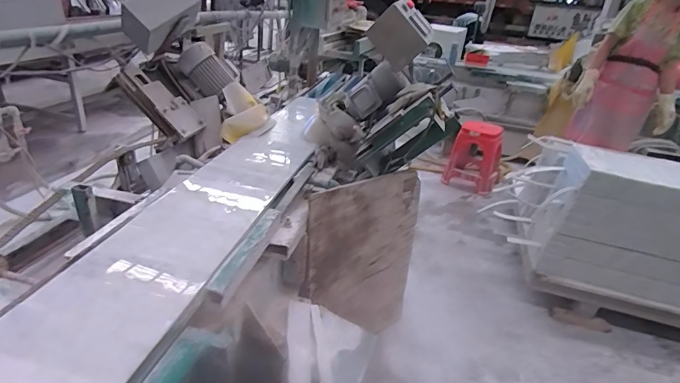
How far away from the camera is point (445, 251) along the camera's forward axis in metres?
2.34

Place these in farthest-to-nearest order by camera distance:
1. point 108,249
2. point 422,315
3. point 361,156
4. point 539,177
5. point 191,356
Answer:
point 539,177, point 422,315, point 361,156, point 108,249, point 191,356

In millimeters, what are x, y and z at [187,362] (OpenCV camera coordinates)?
(-279, 314, 741)

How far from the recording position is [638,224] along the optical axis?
64.27 inches

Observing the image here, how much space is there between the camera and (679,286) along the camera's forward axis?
66.05 inches

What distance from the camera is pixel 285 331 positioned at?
1.24 metres

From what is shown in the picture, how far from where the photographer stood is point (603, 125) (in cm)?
226.7

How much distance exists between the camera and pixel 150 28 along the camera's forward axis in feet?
4.64

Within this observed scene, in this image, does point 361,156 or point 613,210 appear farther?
point 613,210

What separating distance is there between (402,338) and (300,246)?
29.91 inches

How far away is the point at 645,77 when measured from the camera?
2.08 m

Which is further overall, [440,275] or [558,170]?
[440,275]

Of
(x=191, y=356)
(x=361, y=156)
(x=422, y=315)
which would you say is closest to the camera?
(x=191, y=356)

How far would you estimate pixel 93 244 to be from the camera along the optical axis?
0.96 meters

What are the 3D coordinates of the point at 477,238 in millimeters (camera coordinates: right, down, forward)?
(847, 290, 2488)

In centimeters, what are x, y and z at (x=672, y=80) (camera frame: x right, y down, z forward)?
(169.7, -56.8, 206.5)

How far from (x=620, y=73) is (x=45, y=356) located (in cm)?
257.0

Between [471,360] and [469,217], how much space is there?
3.970ft

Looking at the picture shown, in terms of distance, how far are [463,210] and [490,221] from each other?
229mm

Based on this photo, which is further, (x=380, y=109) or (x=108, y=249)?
(x=380, y=109)

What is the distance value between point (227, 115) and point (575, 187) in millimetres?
1472

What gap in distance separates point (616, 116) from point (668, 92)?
0.799 ft

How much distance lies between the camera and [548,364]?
1663 mm
